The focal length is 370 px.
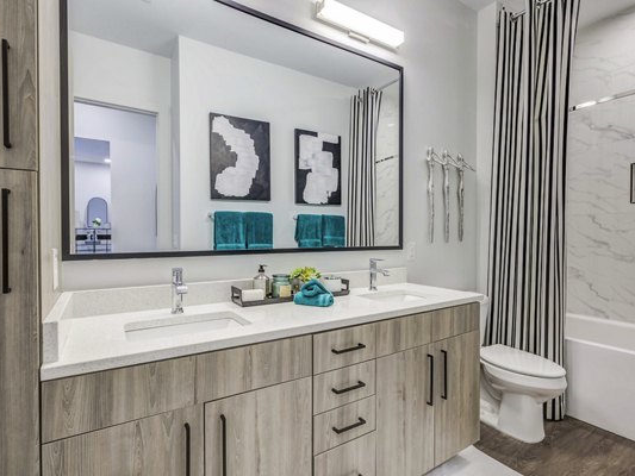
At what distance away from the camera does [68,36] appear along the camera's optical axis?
1281 mm

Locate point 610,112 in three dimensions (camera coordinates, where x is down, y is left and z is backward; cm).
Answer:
(-90, -209, -267)

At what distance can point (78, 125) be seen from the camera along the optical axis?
1.31m

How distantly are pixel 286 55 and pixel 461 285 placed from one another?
1.92 metres

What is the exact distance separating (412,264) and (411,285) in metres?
0.21

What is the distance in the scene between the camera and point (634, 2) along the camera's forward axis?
2.52 m

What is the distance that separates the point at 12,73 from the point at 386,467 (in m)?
1.69

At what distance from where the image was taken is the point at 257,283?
1.58 meters

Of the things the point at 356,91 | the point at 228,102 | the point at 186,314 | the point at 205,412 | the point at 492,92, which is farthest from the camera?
the point at 492,92

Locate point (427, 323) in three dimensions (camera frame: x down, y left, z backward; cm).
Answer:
(36, -46, -156)

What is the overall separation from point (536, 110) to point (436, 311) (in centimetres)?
159

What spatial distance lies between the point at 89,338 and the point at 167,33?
3.97ft

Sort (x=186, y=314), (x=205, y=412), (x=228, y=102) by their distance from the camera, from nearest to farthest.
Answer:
(x=205, y=412), (x=186, y=314), (x=228, y=102)

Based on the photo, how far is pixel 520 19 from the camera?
8.04ft

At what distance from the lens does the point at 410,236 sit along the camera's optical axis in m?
2.33

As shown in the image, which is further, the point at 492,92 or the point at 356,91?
the point at 492,92

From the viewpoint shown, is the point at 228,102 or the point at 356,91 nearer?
the point at 228,102

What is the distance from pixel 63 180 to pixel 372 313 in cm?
121

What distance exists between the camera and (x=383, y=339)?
4.61 feet

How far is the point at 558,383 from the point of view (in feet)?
6.30

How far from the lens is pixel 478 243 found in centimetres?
276

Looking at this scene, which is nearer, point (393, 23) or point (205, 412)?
point (205, 412)

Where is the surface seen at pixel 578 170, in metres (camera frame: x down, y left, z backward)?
(-0.51, -1.97, -2.83)
